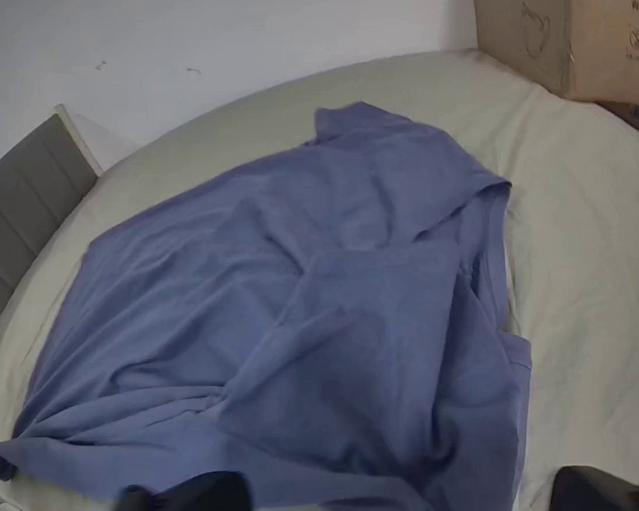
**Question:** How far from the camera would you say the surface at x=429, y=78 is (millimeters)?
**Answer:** Approximately 641 millimeters.

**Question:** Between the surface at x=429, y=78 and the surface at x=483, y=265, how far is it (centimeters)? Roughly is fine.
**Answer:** Approximately 59 centimeters.

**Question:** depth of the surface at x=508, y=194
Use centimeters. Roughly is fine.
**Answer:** Approximately 26 centimeters.

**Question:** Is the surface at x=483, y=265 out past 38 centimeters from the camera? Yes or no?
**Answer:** No.

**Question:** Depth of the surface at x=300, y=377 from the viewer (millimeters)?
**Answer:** Approximately 200 millimeters.

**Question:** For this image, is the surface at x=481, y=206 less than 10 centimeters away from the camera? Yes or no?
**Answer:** No.

